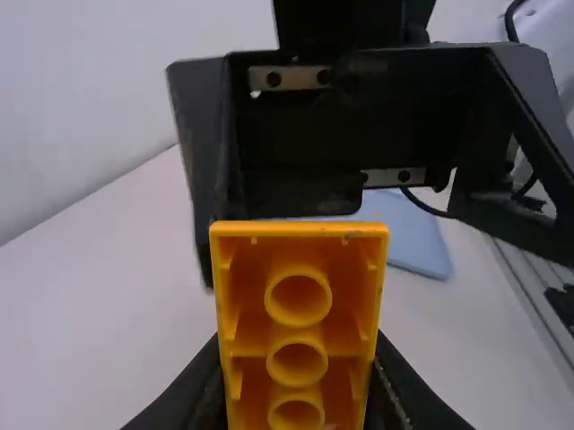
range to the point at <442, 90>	0.13 m.
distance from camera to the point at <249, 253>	0.07 m.
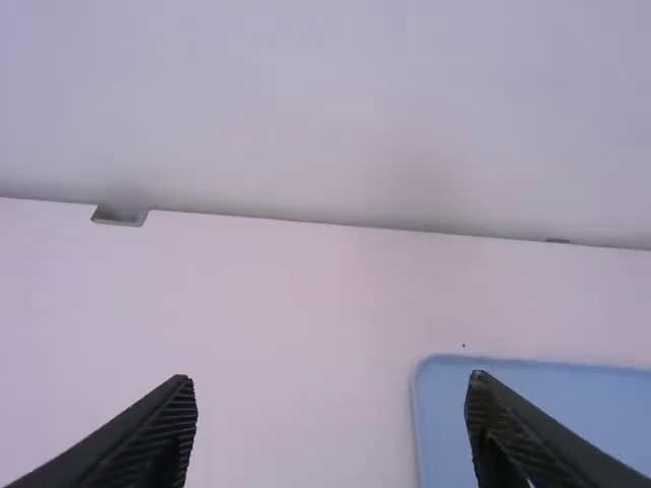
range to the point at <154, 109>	0.43 m.
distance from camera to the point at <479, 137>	0.44 m.
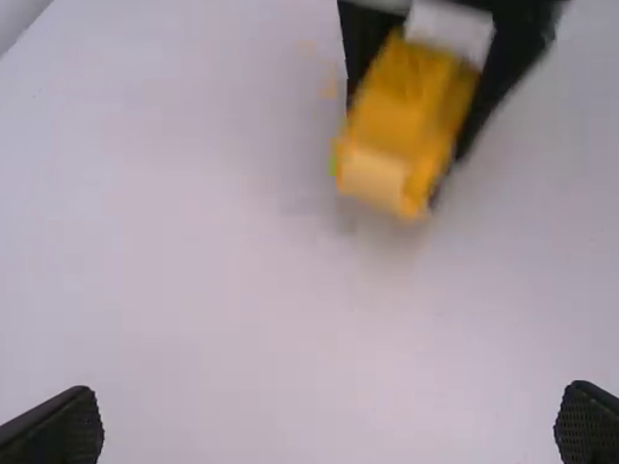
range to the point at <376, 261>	0.28 m.
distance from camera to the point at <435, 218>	0.29 m.
